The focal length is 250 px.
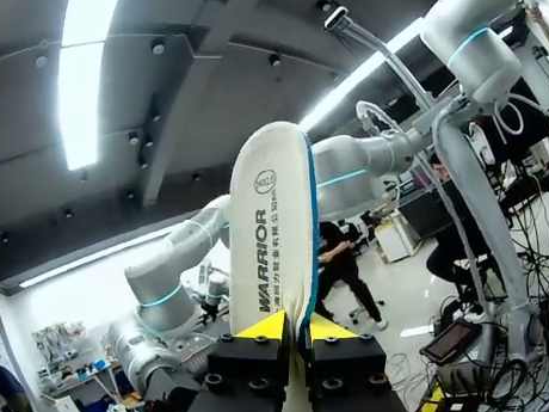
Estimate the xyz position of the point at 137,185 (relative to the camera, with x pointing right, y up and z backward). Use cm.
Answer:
(-247.4, 39.5, -408.3)

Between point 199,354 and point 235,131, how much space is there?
3864 mm

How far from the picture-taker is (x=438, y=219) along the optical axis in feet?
3.196

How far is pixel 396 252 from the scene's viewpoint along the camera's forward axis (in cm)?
367.0

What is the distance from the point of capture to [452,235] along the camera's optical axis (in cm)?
131.6

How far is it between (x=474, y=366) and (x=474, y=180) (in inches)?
28.28

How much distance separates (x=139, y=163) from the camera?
357.9 cm

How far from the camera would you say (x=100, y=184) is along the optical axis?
11.489 feet

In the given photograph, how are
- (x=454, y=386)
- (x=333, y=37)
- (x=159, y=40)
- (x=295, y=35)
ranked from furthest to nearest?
(x=333, y=37), (x=295, y=35), (x=159, y=40), (x=454, y=386)

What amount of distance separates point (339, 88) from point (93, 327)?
210.42 inches

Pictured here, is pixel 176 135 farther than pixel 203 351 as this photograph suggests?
Yes

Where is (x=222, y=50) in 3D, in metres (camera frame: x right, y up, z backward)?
(-0.570, 1.612, -2.231)

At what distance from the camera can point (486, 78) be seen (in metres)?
0.246

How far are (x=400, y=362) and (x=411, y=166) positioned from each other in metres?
1.372

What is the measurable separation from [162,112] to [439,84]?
4.911 meters

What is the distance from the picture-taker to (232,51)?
2746 mm

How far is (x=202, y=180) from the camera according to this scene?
5195mm

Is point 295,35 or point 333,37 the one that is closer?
point 295,35

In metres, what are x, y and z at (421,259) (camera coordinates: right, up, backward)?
(2.057, -0.737, -3.048)

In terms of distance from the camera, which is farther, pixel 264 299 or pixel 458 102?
pixel 458 102

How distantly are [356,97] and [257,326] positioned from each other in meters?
5.010

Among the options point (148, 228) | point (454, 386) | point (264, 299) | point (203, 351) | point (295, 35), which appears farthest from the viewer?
point (148, 228)

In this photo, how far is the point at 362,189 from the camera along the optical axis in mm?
522
